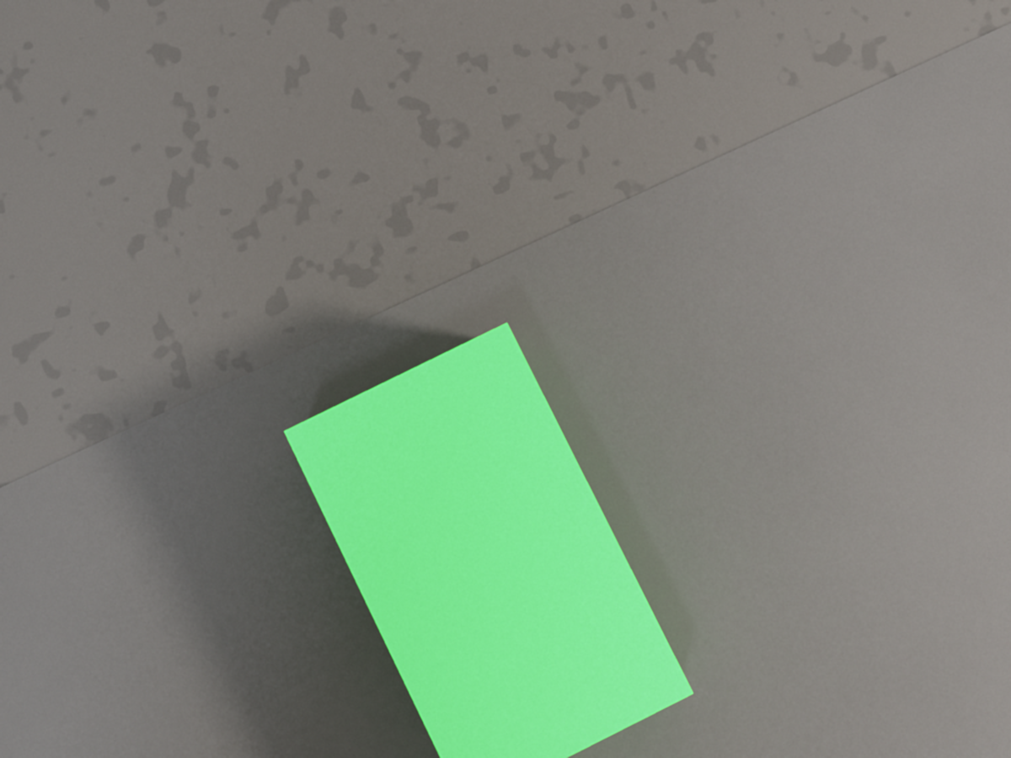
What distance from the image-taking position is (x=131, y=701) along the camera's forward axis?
0.30 meters

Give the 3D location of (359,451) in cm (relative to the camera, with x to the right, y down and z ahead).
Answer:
(-2.4, 1.2, 28.9)

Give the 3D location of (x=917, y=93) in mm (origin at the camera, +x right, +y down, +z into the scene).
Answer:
(76, -53, 320)

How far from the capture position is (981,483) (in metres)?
0.31

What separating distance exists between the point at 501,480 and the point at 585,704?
0.04 meters

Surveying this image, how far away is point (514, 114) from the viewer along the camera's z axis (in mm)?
320

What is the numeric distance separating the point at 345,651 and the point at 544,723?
4.2 cm

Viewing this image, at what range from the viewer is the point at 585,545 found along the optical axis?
11.29 inches

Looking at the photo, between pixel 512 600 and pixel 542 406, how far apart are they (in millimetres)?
33

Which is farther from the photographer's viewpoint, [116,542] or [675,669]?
[116,542]

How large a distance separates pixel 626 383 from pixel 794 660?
0.187 ft

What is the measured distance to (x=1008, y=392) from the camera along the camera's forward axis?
12.28 inches

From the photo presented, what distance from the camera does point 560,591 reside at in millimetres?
286

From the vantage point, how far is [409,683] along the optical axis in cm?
28.3

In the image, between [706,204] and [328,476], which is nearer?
[328,476]

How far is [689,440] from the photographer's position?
12.23 inches

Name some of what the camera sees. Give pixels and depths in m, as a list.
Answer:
- block [487,558]: 0.286 m

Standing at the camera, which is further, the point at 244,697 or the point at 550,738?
the point at 244,697
